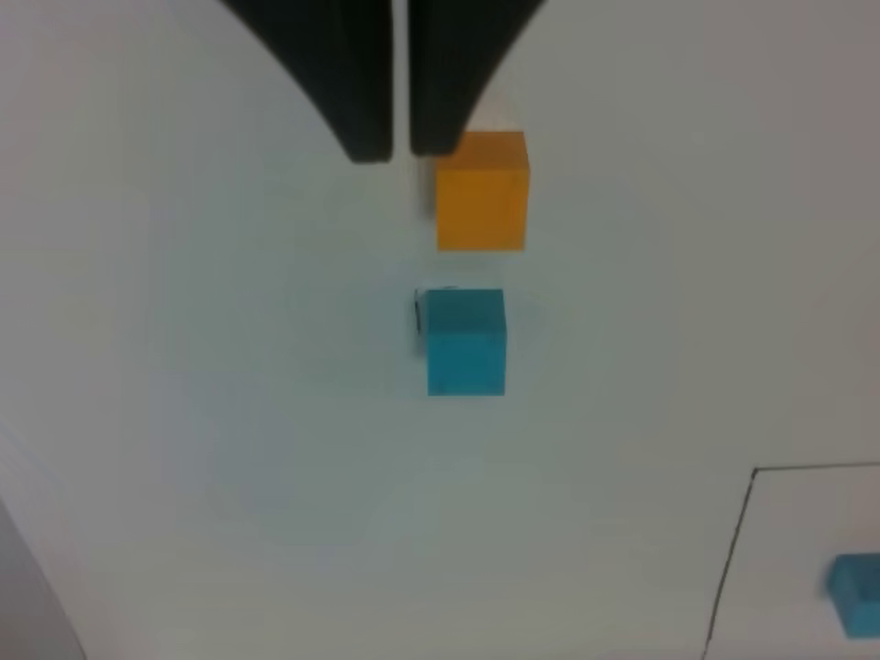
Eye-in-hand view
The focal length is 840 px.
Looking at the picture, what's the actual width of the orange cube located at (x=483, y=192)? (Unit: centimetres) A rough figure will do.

4 cm

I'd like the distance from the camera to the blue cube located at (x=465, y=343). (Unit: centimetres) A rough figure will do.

42 cm

